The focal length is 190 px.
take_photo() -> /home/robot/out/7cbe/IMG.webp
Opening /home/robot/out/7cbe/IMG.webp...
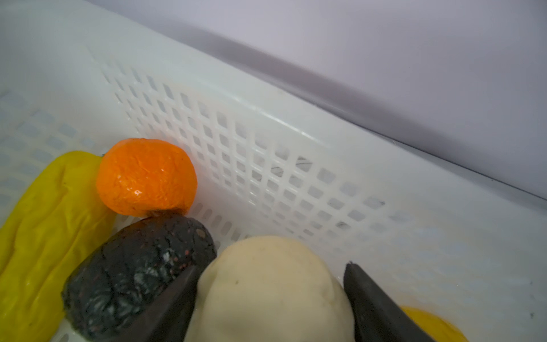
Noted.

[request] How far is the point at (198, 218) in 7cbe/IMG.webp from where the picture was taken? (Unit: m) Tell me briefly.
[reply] 0.156 m, roughly.
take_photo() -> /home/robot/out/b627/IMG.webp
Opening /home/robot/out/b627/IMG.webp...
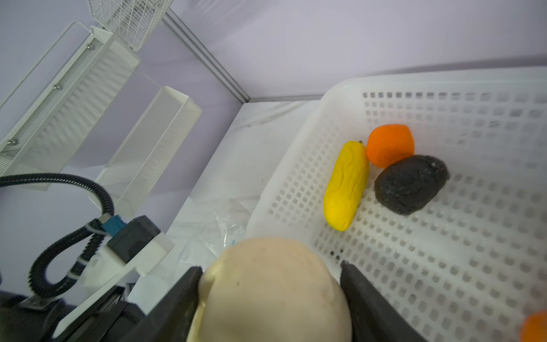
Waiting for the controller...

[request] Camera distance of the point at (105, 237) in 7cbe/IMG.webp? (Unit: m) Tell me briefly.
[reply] Roughly 0.129 m from the viewpoint.
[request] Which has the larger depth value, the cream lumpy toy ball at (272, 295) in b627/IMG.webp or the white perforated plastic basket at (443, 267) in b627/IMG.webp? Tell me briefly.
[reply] It would be the white perforated plastic basket.
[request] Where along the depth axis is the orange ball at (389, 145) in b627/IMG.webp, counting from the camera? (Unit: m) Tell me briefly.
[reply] It's 0.245 m away.
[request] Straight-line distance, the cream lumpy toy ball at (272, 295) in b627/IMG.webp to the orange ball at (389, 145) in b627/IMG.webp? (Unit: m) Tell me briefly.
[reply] It comes to 0.242 m.
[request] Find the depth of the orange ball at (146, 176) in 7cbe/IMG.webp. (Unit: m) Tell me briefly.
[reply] Approximately 0.111 m.
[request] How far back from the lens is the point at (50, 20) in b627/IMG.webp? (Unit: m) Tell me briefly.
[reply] Close to 0.419 m.
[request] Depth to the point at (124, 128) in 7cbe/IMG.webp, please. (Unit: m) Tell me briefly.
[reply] Roughly 0.155 m.
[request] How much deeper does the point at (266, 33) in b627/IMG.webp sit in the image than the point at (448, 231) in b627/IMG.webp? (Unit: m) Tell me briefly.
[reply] That's about 0.202 m.
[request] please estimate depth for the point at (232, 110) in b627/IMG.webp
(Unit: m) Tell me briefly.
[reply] Roughly 0.733 m.
